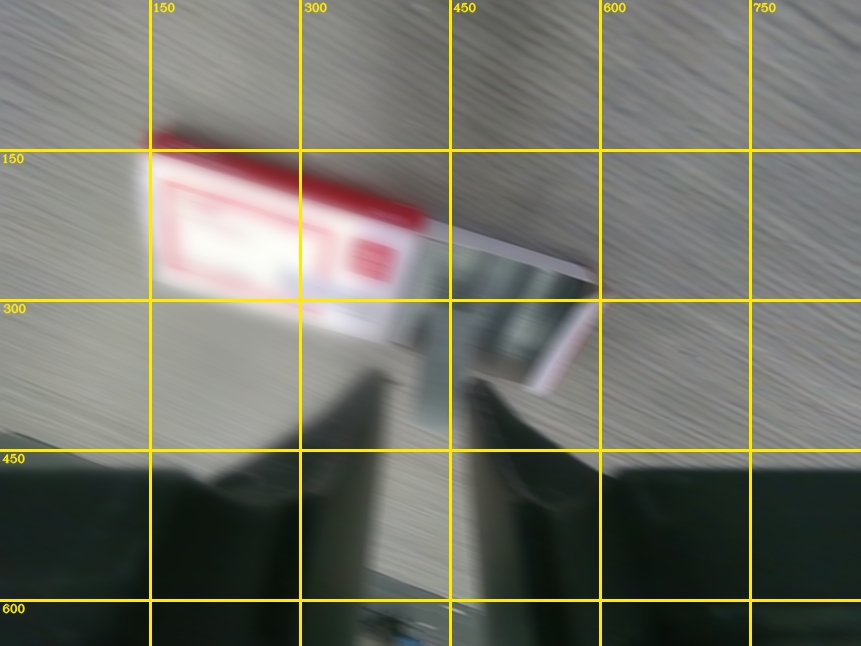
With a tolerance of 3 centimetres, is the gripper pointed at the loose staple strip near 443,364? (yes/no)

yes

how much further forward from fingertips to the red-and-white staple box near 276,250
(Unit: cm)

1.7 centimetres or so.

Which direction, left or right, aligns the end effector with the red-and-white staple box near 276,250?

Should be left.

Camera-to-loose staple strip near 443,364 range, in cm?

Roughly 14.3 centimetres from the viewpoint.

